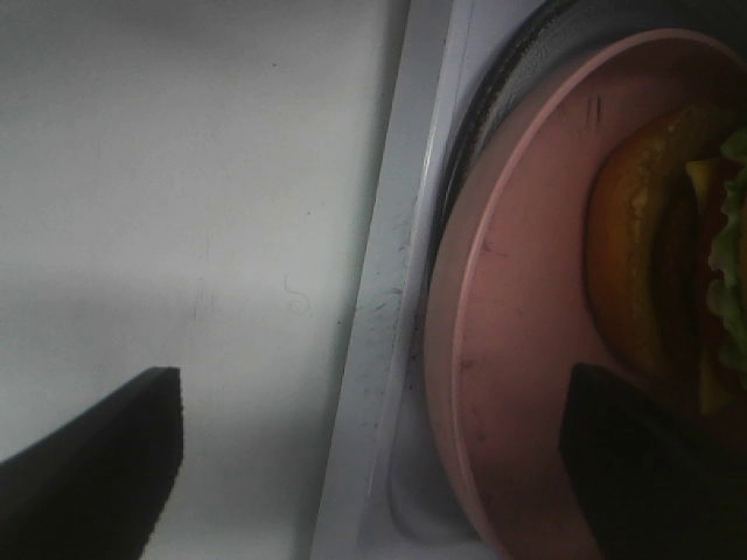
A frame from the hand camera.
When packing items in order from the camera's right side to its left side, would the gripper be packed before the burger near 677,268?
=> No
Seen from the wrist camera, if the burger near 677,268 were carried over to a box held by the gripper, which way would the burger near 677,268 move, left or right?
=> Left
